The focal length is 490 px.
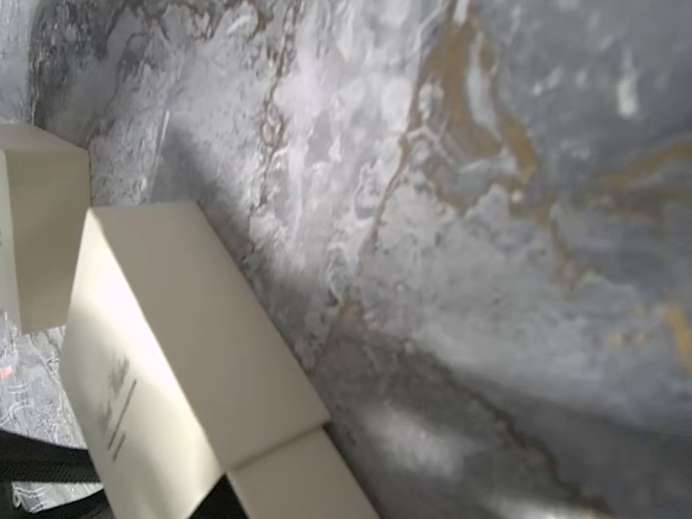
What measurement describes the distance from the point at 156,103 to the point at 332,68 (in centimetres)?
8.0

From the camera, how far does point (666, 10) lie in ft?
0.252

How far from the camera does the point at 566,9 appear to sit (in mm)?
84

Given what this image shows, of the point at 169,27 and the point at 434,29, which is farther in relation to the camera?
the point at 169,27

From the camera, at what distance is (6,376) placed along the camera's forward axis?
40.1 centimetres

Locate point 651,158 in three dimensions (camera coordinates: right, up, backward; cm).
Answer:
(4.1, 1.2, -7.9)

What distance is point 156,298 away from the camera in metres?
0.119

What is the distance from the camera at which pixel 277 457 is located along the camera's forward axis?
109 millimetres

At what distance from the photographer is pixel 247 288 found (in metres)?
0.139

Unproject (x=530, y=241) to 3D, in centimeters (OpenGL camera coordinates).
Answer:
(3.0, 0.2, -9.0)

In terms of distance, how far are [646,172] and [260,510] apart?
88 mm

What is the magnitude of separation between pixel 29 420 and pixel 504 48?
0.434 m

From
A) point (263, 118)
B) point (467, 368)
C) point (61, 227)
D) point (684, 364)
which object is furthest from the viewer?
point (61, 227)

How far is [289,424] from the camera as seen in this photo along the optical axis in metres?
0.115

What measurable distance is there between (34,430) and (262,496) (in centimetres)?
35.9

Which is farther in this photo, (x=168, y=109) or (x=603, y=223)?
(x=168, y=109)

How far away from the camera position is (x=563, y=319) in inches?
3.44

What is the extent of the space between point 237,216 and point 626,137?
0.308 ft

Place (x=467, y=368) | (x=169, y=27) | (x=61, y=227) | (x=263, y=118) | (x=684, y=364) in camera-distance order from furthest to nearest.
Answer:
(x=61, y=227), (x=169, y=27), (x=263, y=118), (x=467, y=368), (x=684, y=364)

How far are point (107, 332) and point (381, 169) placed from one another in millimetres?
88

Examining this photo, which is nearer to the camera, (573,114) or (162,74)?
(573,114)

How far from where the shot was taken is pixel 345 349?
11.9 centimetres

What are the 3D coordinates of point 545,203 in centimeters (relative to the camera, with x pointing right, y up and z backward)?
(3.1, 0.8, -8.8)
